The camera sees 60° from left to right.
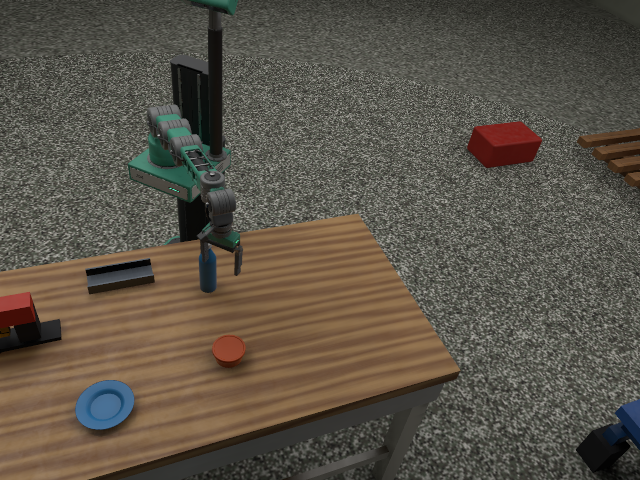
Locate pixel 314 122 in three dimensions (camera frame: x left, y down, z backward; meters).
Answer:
(0.046, -0.979, -4.591)

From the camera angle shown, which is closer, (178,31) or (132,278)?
(132,278)

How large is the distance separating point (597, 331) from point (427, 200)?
4.584 feet

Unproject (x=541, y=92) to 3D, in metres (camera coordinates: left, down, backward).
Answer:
(-2.234, -1.487, -5.556)

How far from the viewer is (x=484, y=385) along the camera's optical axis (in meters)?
2.838

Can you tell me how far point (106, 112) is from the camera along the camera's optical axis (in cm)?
432.8

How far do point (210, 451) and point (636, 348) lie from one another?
2.641 meters

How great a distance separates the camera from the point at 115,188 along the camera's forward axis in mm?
3655

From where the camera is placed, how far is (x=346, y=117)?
471.6 cm

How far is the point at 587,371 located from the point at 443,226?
4.184 ft

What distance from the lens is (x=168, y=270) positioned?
2019 millimetres

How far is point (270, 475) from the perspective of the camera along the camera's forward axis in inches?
93.03

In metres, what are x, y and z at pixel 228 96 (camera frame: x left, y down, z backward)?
(0.788, -1.235, -4.744)

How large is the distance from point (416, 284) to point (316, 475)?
1491 millimetres

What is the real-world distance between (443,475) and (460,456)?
0.134 m

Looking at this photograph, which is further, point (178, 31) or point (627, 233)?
point (178, 31)

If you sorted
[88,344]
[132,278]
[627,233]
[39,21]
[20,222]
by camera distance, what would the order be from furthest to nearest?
[39,21] → [627,233] → [20,222] → [132,278] → [88,344]

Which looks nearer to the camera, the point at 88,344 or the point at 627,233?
the point at 88,344

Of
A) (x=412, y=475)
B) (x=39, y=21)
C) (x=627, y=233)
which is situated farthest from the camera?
(x=39, y=21)

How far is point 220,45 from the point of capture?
1.974 meters

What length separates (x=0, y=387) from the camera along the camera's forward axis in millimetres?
1603

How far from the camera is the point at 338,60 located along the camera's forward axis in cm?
554.8

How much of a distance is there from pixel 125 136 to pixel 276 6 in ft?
10.464
